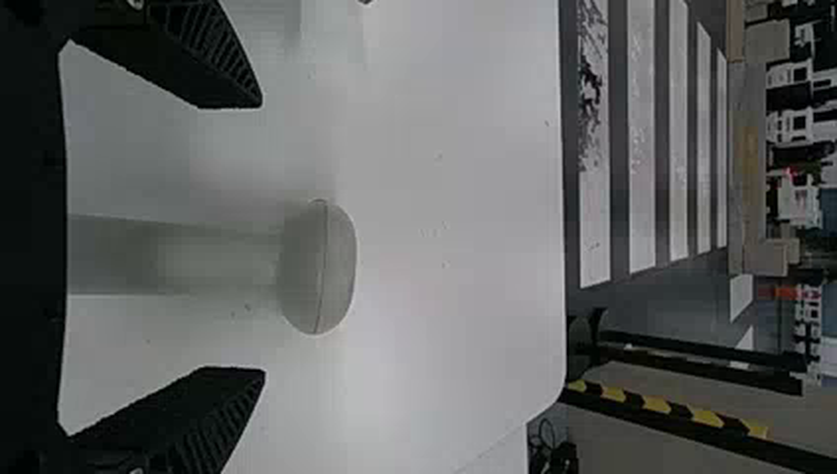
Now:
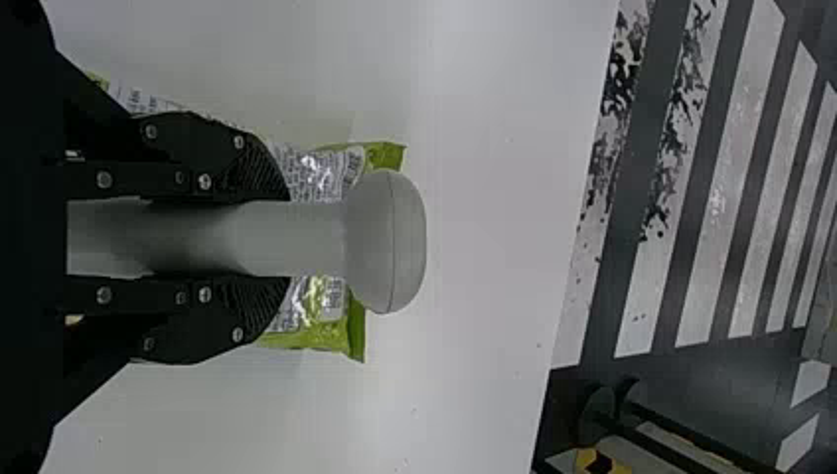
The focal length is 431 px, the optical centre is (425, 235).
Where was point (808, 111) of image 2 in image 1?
[689, 48]
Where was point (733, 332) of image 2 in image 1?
[673, 256]
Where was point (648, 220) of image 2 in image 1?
[583, 149]
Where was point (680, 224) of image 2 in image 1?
[610, 153]
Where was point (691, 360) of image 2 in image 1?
[645, 283]
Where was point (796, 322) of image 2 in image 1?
[719, 243]
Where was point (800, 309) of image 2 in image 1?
[720, 231]
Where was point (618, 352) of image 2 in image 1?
[583, 281]
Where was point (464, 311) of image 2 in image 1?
[473, 47]
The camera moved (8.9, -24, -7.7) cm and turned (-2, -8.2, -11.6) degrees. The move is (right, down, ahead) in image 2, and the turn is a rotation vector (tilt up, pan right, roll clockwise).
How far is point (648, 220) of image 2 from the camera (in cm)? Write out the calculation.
Same point in image 1: (583, 149)
Lens distortion: small
Without the rotation = (583, 149) rotated by (2, 8.2, 11.6) degrees = (676, 170)
Shift in y = 170 - 220 = -50 px
Pixels from centre = 170 - 235 = -65 px
Depth = (focal length · move down - pixels from centre · move ahead) / shift = (431 · (-24) - (-65) · (-7.7)) / (-50) = (-10344 - 500.5) / (-50) = -10844.5 / (-50) = 216.9 cm
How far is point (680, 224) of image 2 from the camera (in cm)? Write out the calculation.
Same point in image 1: (610, 153)
Lens distortion: small
Without the rotation = (610, 153) rotated by (2, 8.2, 11.6) degrees = (705, 179)
Shift in y = 179 - 224 = -45 px
Pixels from centre = 179 - 235 = -56 px
Depth = (focal length · move down - pixels from centre · move ahead) / shift = (431 · (-24) - (-56) · (-7.7)) / (-45) = (-10344 - 431.2) / (-45) = -10775.2 / (-45) = 239.4 cm
